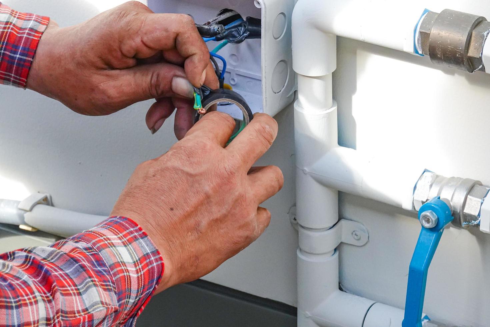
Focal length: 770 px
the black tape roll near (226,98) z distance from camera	69 cm
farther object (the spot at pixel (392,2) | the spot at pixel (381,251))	the spot at pixel (381,251)
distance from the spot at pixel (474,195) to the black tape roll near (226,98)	23 cm
